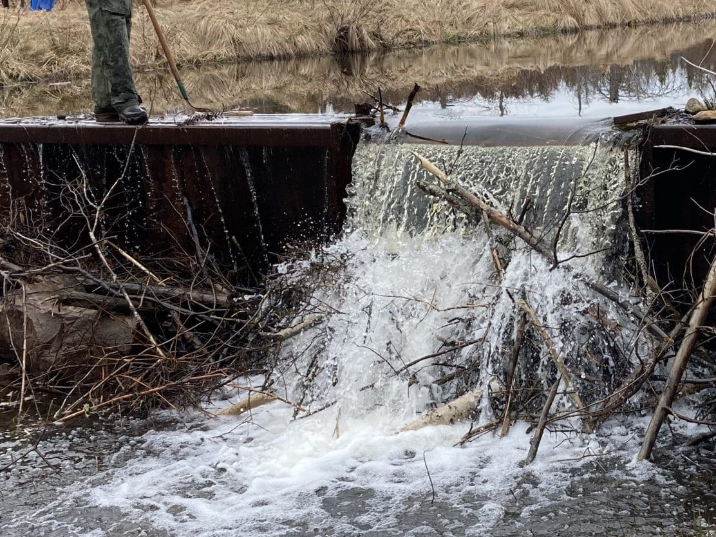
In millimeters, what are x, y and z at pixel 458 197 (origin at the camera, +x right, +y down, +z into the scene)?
(548, -385, 6642)

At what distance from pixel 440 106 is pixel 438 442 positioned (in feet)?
20.5

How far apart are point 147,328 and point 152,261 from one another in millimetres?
772

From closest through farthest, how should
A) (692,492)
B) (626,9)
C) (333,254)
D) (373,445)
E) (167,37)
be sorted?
1. (692,492)
2. (373,445)
3. (333,254)
4. (167,37)
5. (626,9)

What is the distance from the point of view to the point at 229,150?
7691 mm

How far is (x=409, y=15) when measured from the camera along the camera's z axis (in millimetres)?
21106

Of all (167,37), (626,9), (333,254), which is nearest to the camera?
(333,254)

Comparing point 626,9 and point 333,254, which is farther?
point 626,9

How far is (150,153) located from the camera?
7.96 meters

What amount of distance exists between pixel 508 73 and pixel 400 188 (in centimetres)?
898

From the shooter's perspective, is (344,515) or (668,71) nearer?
(344,515)

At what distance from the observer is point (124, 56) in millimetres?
8403

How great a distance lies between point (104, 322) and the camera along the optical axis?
7051 mm

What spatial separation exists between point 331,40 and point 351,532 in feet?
53.1

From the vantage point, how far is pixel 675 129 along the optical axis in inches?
244

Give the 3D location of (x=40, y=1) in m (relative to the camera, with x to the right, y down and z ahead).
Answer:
(-5.04, -4.31, 20.60)

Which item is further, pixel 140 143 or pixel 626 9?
pixel 626 9

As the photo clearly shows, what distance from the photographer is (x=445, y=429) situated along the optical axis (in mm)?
5831

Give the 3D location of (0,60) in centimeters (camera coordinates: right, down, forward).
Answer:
(-451, -267, 1644)

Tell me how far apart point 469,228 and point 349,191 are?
936 mm

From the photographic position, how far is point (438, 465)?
543cm

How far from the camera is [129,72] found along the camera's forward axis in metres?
8.50

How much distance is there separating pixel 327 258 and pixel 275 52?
13.0 m
